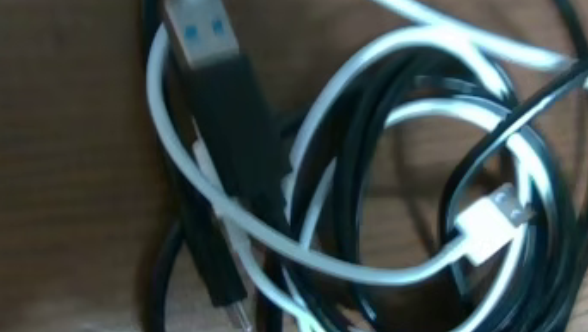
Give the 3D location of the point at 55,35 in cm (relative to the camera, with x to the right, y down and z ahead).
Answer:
(-5.1, -2.8, 12.6)

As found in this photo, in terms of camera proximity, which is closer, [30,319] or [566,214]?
[30,319]

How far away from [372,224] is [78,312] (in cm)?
7.7

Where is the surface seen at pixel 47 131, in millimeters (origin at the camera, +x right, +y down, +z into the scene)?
(-53, -7, 125)

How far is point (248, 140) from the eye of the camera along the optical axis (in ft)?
0.384

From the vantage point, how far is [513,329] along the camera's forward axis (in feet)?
0.495

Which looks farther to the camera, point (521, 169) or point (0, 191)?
point (521, 169)

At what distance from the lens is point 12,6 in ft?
0.406

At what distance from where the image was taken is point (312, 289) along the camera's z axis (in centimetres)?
13.1

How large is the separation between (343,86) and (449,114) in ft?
0.110

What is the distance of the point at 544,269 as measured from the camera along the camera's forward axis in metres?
0.156

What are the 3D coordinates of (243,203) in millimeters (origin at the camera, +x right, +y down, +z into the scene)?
(-11, 8, 119)

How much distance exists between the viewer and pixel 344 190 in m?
0.141

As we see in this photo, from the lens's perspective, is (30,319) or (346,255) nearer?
(30,319)

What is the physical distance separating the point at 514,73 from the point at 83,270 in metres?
0.135

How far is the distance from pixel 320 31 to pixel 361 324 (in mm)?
79

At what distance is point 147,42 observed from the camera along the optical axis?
13.2 centimetres

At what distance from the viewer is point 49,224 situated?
0.124m

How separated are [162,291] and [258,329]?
27 millimetres

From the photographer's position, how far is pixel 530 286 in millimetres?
155
